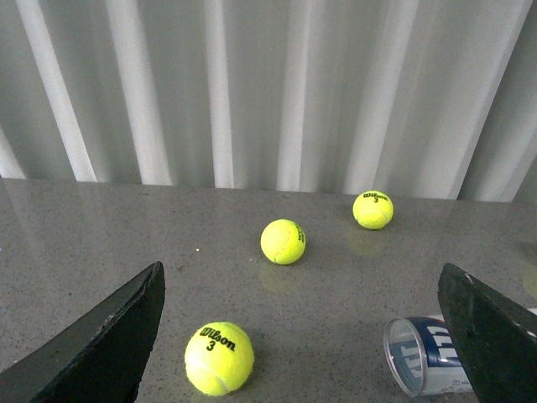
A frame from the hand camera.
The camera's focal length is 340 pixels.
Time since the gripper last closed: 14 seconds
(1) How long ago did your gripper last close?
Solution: My gripper last closed 14 seconds ago.
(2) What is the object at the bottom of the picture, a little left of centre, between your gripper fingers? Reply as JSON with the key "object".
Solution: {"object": "tennis ball"}
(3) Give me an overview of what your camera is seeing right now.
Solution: I see a dark grey, speckled surface with some yellow tennis balls spread across it and a blue and silver cylindrical container lying on its side at the lower right. Pale, pleated fabric hangs behind the surface. Two dark gripper fingers reach in from the lower corners.
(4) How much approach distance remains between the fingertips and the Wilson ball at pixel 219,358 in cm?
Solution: Close to 12.0 cm.
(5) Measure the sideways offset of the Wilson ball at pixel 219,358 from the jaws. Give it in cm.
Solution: 5.4 cm to the left to line up with the Wilson ball at pixel 219,358.
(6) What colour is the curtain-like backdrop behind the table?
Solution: Light grey or off-white
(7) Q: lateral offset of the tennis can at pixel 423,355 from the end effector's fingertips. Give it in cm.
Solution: About 13.1 cm to the right.
